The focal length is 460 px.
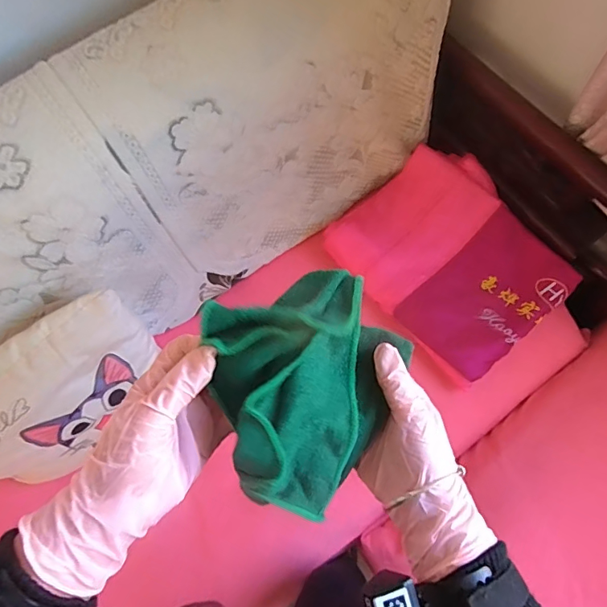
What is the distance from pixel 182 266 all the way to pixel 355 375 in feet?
1.76

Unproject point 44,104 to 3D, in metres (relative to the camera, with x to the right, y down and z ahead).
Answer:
(-0.310, -0.238, 0.558)

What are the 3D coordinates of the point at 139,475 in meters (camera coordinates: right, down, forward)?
(-0.102, 0.107, 0.291)

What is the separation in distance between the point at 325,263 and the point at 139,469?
0.64 metres

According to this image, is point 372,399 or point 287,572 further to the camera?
point 287,572

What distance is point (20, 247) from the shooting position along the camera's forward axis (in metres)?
0.60

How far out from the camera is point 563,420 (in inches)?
34.26

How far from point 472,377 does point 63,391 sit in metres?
0.67

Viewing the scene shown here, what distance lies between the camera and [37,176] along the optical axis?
1.874 feet

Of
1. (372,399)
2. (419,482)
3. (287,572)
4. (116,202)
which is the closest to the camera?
(419,482)

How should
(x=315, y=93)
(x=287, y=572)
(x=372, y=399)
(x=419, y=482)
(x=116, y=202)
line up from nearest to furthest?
(x=419, y=482), (x=372, y=399), (x=116, y=202), (x=315, y=93), (x=287, y=572)

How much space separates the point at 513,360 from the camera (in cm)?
89.4

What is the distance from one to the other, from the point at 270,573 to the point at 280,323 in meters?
0.70

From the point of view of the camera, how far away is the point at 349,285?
0.34 meters

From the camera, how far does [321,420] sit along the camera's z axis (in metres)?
0.33

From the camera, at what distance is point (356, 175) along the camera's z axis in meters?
0.90

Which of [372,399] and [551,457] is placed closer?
[372,399]

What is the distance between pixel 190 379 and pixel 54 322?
430mm

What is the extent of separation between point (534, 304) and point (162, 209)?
2.196ft

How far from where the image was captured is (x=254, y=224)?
83.8 cm

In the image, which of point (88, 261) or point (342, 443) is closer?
point (342, 443)

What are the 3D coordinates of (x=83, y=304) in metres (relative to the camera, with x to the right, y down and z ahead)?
(-0.302, 0.001, 0.641)

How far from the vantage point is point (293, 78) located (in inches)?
25.50
